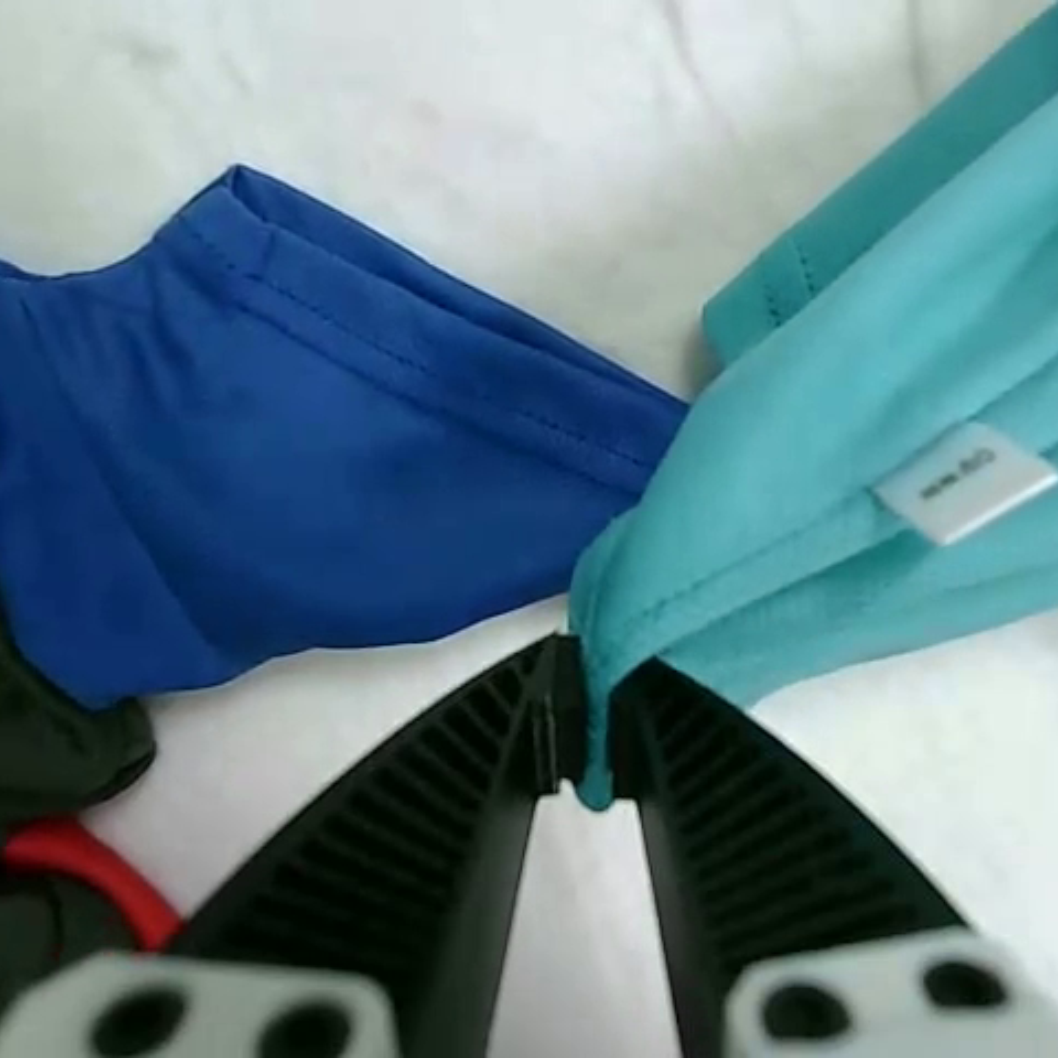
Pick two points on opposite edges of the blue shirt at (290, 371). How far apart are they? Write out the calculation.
Physical size ≈ 8.9 cm
Endpoints: (248, 168), (348, 647)
Size in the image = √((348 − 248)² + (647 − 168)²) = 489 px
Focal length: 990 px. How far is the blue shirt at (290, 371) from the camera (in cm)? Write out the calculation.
Depth = focal length × physical size ÷ size in the image = 990 × 8.9 ÷ 489 = 18.0 cm
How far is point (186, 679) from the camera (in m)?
0.192
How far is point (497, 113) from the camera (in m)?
0.176
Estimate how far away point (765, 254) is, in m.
0.166
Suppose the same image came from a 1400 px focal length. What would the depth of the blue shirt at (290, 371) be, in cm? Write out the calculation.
Depth = focal length × physical size ÷ size in the image = 1400 × 8.9 ÷ 489 = 25.5 cm
